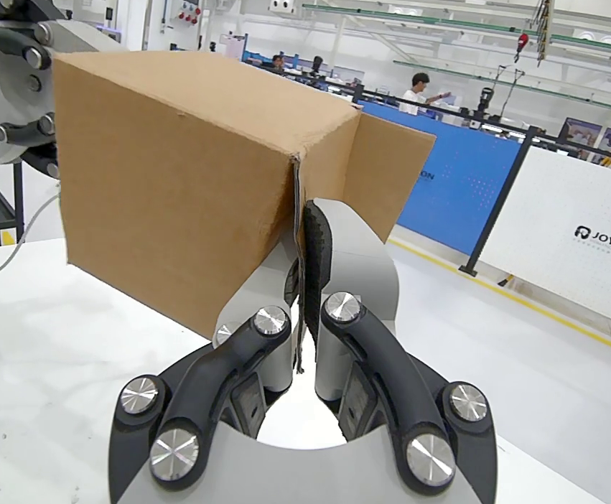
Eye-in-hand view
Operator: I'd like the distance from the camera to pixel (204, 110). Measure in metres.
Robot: 0.105 metres
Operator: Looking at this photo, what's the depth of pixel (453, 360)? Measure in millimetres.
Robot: 1624 millimetres
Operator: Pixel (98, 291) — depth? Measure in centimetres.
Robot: 47.3 centimetres
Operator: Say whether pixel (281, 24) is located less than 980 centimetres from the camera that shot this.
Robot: yep
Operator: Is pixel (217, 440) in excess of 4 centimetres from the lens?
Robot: yep
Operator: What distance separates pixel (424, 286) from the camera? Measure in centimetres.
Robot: 222.0 centimetres
